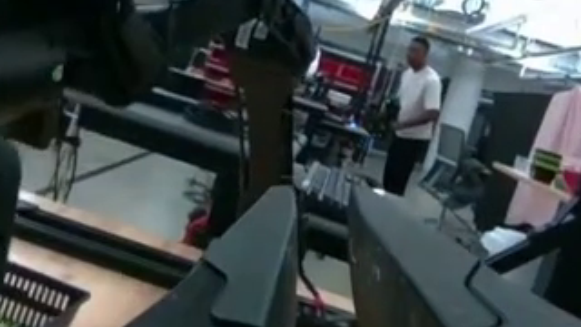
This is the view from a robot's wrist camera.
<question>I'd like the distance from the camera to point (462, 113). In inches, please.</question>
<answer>Roughly 193.1 inches from the viewpoint.</answer>
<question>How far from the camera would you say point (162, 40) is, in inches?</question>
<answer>Roughly 13.7 inches.</answer>
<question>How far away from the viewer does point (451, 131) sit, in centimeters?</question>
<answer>Roughly 495.3 centimeters from the viewpoint.</answer>
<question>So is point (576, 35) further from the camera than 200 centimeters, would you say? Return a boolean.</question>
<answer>True</answer>
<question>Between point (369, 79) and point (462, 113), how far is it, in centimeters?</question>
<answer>84.3 centimeters</answer>
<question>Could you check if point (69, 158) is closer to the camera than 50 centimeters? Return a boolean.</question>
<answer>False</answer>
